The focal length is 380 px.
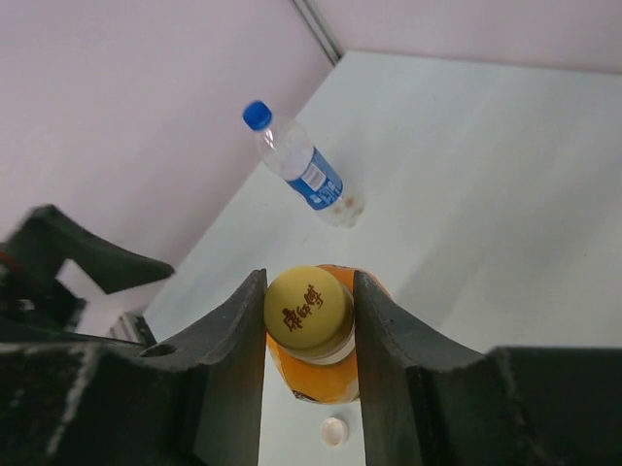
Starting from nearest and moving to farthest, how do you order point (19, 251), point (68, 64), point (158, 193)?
point (19, 251), point (68, 64), point (158, 193)

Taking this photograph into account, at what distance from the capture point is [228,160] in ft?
2.67

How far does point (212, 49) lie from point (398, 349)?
75.5cm

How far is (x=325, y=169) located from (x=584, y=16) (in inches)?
13.83

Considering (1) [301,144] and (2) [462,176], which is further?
(2) [462,176]

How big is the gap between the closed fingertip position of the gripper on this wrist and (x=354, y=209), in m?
0.43

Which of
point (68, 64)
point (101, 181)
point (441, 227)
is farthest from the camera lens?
point (101, 181)

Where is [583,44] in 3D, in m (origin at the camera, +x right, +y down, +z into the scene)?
(0.334, -0.238, 0.468)

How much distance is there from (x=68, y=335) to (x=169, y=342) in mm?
256

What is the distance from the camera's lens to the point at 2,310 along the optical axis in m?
0.27

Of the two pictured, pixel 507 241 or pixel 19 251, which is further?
pixel 507 241

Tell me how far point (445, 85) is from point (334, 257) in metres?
0.33

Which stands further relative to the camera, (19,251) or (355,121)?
(355,121)

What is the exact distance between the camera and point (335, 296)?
131 mm

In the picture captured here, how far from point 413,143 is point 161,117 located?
0.46 metres

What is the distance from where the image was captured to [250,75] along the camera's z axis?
76.4cm

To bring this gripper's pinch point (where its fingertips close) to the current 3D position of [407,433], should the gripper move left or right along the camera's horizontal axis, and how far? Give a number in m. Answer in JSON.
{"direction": "right", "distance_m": 0.017}

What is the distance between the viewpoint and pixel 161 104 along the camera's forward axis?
27.08 inches

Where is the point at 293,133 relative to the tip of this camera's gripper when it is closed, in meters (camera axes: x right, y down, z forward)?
(-0.025, -0.138, 0.304)

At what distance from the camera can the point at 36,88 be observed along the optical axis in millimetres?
572

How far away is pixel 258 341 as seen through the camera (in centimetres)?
11.1

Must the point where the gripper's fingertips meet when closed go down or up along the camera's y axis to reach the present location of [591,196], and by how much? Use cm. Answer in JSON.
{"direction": "up", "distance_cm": 5.9}

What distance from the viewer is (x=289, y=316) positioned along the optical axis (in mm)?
131

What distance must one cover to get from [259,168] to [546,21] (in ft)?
1.73

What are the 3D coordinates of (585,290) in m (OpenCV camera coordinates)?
(0.270, 0.056, 0.375)

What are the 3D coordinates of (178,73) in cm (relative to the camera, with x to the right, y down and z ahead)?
(-24.8, -29.3, 68.2)

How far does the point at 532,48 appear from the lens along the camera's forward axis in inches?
20.46
